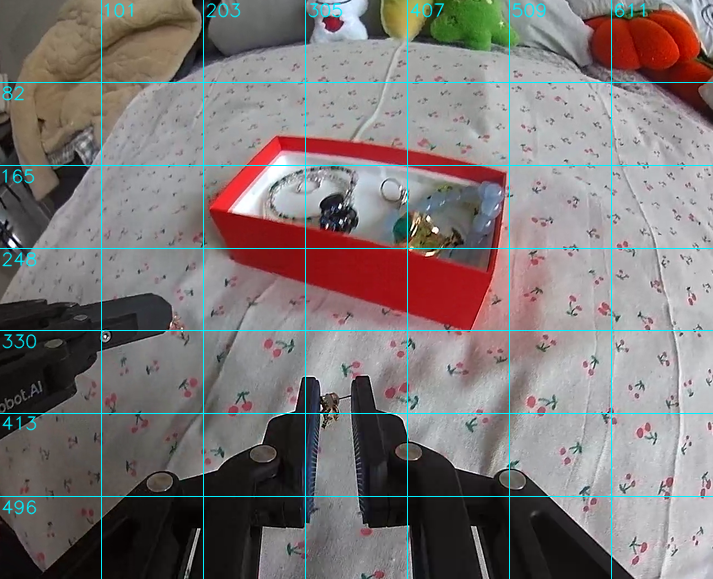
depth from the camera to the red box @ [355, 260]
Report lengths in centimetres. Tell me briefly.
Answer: The red box @ [355, 260] sits about 19.1 centimetres away.
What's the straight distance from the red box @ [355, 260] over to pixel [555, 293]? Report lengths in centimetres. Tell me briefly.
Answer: Around 13.7 centimetres.
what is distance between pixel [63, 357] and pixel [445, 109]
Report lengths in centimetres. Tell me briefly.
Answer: My estimate is 40.7 centimetres.
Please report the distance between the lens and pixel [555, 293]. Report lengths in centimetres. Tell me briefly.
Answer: That's 20.1 centimetres.
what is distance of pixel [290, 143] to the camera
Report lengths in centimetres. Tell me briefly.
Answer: I'd estimate 25.5 centimetres.
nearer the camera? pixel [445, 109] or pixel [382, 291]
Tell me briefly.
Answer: Pixel [382, 291] sits closer.
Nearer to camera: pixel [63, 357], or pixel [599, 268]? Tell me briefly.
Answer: Pixel [63, 357], I think.
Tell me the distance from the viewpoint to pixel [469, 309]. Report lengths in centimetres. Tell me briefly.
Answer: 18.3 centimetres or so.
